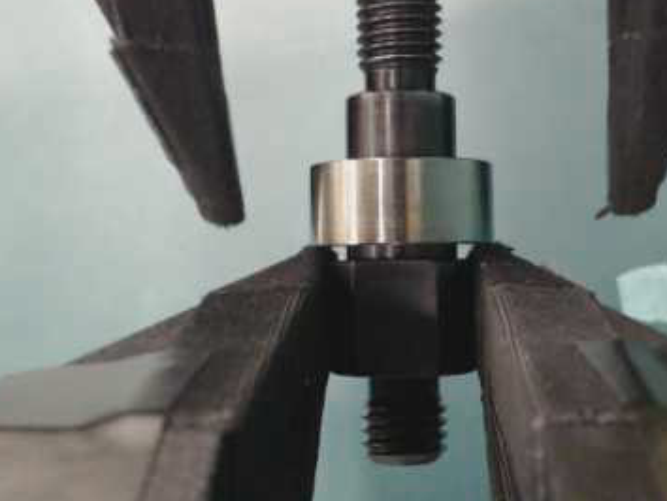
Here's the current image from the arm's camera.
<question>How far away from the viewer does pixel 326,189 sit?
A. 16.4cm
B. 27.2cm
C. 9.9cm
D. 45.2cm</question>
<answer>A</answer>
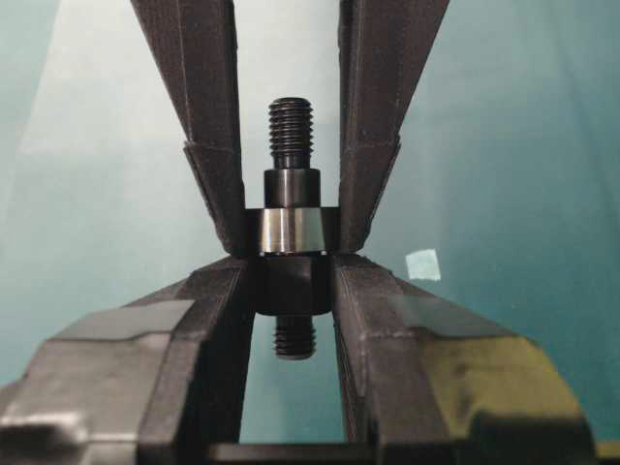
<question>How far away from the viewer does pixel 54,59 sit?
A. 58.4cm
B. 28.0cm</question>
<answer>B</answer>
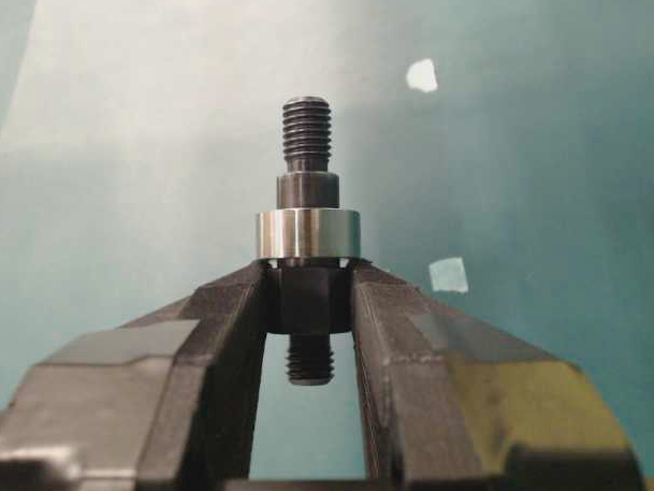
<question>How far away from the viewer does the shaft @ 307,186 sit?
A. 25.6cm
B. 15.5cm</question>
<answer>B</answer>
